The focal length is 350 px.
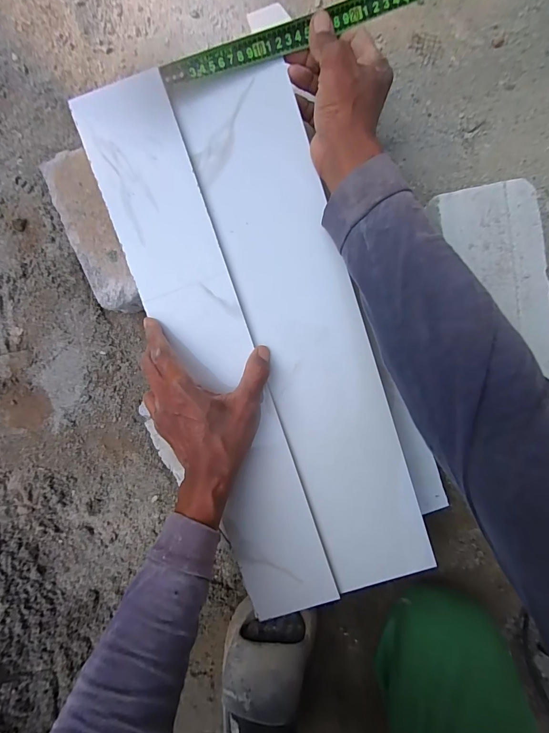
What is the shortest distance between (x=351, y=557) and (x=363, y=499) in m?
0.072

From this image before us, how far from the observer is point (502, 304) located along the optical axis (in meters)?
0.386

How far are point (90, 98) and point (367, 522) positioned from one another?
54.9 cm

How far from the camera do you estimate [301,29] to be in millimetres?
354

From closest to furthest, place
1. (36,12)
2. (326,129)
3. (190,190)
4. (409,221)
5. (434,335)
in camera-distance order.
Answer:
(434,335), (409,221), (326,129), (190,190), (36,12)

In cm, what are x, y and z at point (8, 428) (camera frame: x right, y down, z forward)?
(-36.6, 8.6, 48.9)

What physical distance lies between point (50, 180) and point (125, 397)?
0.874 feet

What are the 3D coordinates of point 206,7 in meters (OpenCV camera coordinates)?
(-0.086, -0.457, 0.455)

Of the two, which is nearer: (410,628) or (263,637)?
(410,628)

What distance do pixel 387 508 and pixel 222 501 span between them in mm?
199

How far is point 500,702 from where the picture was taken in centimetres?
35.0

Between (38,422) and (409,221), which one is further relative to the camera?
(38,422)

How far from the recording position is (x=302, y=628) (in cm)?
47.0

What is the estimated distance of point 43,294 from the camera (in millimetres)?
471

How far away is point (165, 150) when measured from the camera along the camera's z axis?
0.369 meters

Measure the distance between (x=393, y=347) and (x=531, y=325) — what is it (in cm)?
21.2

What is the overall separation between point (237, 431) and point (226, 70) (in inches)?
14.38

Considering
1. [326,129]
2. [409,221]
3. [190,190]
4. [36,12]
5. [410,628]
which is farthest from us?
[36,12]

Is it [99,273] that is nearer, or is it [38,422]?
[99,273]

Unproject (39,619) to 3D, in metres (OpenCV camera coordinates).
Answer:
(-0.329, 0.355, 0.492)

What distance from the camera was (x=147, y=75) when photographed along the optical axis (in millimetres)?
362

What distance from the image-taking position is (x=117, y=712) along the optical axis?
0.244 metres

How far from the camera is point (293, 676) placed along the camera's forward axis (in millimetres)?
446
